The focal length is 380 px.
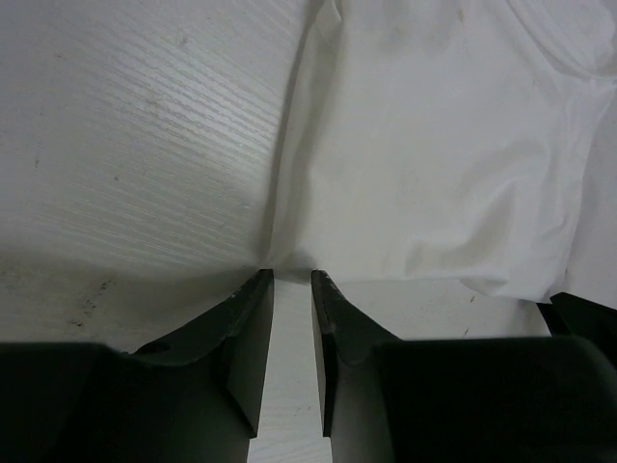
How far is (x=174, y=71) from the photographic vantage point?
0.370 feet

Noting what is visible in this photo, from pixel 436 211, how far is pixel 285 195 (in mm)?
101

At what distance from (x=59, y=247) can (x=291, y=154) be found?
0.083 meters

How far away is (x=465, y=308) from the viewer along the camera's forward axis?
0.887 ft

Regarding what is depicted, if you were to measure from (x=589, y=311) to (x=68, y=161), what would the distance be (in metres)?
0.377

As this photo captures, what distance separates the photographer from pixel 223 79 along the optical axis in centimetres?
12.2

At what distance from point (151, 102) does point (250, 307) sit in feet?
0.219

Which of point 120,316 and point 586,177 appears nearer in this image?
point 120,316

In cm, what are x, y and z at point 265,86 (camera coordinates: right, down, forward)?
(-1.3, -5.3, 13.2)

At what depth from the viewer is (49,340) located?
0.358 ft

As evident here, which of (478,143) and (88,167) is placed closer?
(88,167)

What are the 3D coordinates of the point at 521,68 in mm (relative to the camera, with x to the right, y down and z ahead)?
(136, -104, 231)

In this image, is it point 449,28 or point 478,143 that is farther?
point 478,143

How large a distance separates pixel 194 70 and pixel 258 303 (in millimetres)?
76

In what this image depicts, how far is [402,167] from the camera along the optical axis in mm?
184

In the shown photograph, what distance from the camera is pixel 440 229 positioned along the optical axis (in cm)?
21.4

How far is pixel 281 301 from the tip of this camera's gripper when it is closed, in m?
0.017

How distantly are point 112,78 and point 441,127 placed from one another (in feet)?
0.513

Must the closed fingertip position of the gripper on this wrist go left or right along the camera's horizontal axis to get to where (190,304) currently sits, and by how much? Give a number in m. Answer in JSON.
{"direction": "left", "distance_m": 0.035}

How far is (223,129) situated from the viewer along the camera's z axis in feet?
0.415

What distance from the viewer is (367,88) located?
0.501ft

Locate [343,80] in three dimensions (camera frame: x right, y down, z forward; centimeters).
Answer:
(1.6, -6.0, 14.4)

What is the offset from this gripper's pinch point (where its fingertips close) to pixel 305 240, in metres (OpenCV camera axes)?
(0.006, -0.015, 0.003)

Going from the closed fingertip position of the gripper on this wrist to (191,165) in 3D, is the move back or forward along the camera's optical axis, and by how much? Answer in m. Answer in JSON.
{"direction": "back", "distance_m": 0.027}

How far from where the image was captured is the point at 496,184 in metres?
0.243

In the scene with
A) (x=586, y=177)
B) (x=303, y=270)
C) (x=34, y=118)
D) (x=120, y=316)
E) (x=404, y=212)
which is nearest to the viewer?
(x=34, y=118)

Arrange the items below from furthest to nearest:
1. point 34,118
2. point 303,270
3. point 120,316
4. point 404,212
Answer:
1. point 404,212
2. point 303,270
3. point 120,316
4. point 34,118
